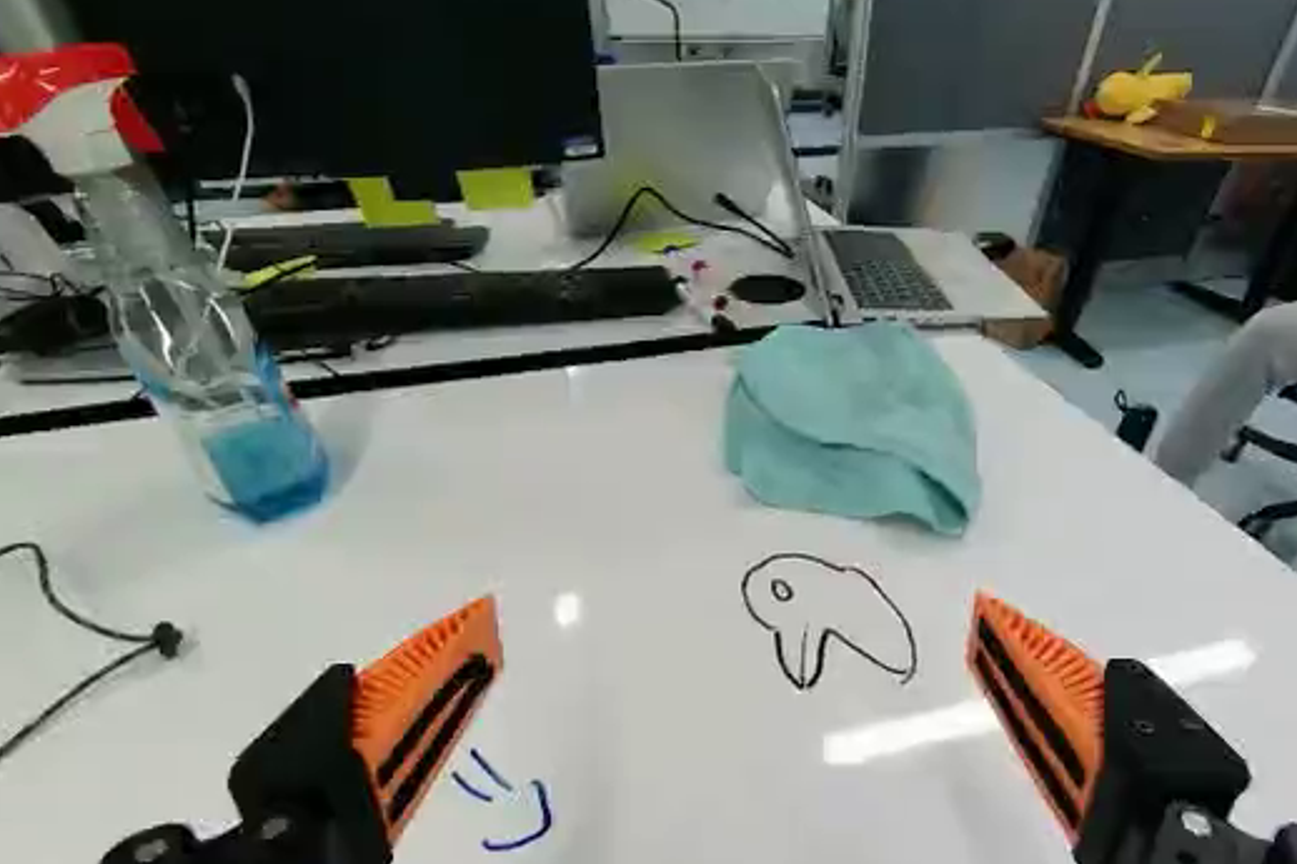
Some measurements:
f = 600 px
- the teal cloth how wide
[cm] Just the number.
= 18.6
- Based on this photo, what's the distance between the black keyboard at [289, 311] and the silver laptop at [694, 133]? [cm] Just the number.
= 53.5
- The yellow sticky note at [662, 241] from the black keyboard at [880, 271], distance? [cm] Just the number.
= 32.1
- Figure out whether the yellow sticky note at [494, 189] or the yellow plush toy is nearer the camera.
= yellow sticky note
